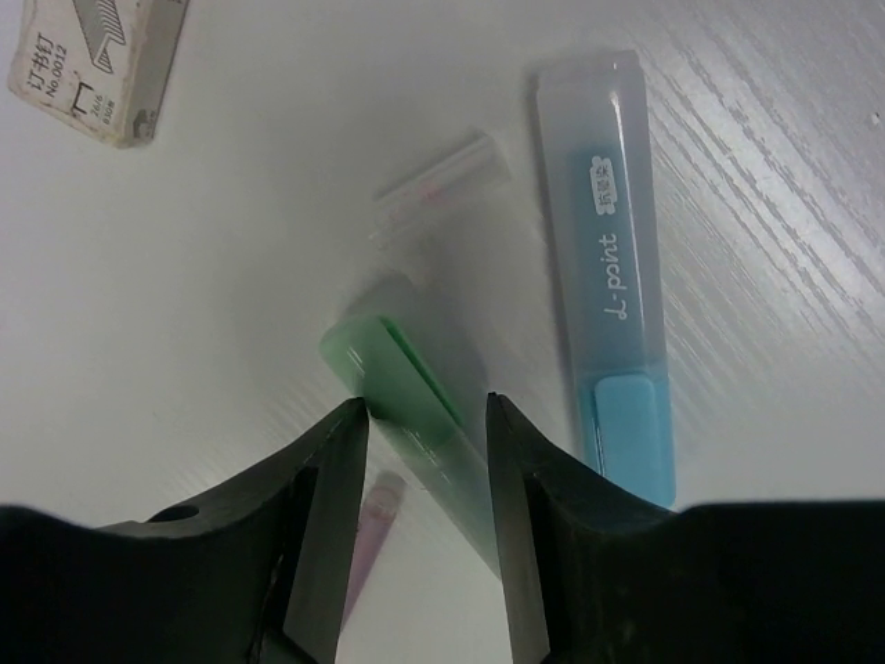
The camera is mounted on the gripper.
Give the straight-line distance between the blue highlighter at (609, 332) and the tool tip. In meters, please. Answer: Close to 0.052 meters.
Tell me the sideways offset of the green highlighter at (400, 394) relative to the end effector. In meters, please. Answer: My estimate is 0.007 meters left.
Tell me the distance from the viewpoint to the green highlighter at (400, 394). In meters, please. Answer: I'd estimate 0.145 meters.
